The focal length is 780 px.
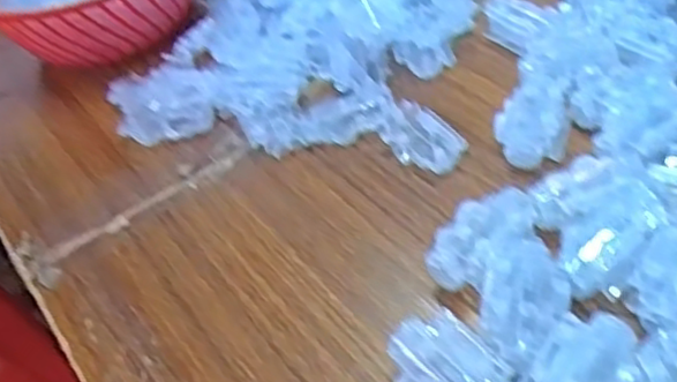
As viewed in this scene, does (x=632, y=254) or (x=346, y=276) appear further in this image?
(x=346, y=276)

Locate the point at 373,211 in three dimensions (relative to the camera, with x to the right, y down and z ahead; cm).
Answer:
(2.3, 1.3, 51.0)

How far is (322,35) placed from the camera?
61.4 centimetres

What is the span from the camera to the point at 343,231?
503 millimetres

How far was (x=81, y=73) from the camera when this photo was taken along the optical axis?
2.314ft

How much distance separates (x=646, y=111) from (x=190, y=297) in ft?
0.99

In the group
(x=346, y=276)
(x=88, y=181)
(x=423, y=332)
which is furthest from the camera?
(x=88, y=181)

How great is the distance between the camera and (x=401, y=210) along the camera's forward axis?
50.6 cm

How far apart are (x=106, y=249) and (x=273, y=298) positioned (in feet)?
0.43

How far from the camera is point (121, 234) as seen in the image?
1.785ft

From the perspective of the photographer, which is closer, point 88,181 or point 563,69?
point 563,69

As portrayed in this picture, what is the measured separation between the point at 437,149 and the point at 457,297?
11.8 centimetres

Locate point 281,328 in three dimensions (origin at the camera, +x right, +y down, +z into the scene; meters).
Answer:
(-0.031, 0.077, 0.457)

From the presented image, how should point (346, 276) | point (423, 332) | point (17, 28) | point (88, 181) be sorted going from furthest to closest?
point (17, 28) > point (88, 181) > point (346, 276) > point (423, 332)

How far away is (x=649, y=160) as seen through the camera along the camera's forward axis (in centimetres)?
44.9

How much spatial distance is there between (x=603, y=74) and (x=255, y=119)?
25.1 cm

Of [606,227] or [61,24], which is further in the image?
[61,24]

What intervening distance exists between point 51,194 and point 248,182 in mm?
142

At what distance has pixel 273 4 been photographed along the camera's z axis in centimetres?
65.9

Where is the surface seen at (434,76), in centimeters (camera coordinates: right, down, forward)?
(7.2, -8.6, 58.5)

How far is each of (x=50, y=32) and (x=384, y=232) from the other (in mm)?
336

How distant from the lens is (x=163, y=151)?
606 millimetres

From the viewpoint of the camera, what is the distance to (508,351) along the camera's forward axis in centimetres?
38.2
